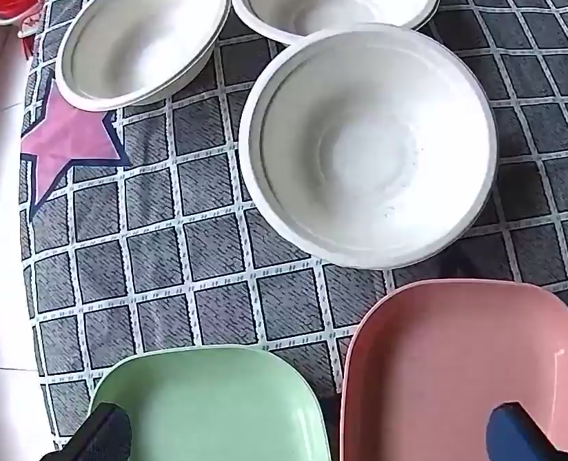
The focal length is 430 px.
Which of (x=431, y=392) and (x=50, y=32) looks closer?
(x=431, y=392)

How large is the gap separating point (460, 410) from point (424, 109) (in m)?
0.217

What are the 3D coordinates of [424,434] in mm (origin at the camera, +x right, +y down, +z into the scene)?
(99, 143, 262)

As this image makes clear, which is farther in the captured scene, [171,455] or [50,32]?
[50,32]

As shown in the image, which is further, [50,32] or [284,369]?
[50,32]

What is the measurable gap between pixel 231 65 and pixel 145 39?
9.2 cm

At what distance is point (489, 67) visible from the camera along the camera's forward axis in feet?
1.040

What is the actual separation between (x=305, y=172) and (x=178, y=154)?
0.352ft

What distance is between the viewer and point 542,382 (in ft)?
0.841

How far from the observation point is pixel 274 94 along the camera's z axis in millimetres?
277

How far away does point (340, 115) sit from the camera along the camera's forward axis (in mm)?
298

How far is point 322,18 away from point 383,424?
0.330m

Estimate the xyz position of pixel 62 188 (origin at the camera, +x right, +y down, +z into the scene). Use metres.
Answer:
(-0.193, -0.041, 0.334)

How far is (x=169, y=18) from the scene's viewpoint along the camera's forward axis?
1.146 feet

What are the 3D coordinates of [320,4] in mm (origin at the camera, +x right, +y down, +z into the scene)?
(29, -203, 339)

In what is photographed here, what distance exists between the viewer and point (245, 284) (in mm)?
296

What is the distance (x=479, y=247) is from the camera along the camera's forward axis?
285 mm

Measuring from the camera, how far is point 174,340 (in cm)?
29.4

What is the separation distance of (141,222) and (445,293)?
0.231 metres

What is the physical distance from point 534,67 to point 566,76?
0.035 m

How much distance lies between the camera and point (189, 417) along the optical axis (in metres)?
0.286
